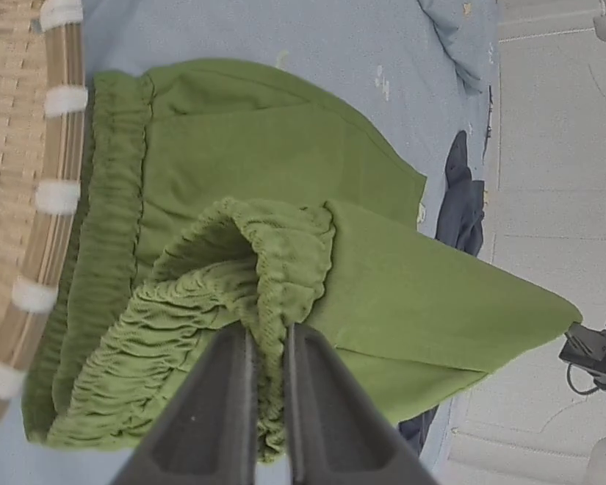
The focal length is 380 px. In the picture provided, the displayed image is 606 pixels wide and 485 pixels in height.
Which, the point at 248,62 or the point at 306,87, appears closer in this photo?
the point at 248,62

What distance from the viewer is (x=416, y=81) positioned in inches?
21.41

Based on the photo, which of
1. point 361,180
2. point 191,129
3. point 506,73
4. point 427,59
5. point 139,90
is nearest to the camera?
point 139,90

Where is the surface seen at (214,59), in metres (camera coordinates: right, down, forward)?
(-0.055, -0.113, 0.215)

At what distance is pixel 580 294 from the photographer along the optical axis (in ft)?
2.932

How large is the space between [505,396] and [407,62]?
881mm

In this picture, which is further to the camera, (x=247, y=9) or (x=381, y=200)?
(x=381, y=200)

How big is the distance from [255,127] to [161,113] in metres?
0.074

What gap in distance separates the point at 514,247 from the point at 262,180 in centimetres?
97.0

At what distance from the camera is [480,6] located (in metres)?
0.659

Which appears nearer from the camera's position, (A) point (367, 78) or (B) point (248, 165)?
(B) point (248, 165)

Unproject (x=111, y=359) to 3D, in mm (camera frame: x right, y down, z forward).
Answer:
(-61, 41, 119)

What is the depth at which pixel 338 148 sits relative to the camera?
0.339 m

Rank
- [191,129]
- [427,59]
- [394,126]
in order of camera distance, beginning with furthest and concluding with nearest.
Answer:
[427,59] → [394,126] → [191,129]

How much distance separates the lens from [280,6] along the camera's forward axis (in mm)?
266

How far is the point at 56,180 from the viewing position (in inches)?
3.65

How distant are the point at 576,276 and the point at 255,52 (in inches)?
40.22

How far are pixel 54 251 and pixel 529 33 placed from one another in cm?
146.1

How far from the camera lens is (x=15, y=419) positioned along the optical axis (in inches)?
6.24

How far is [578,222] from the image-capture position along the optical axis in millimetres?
923

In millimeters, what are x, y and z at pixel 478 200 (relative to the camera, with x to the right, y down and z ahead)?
(454, -92, 951)

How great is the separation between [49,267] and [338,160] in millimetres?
281

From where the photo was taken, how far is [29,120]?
0.107 meters
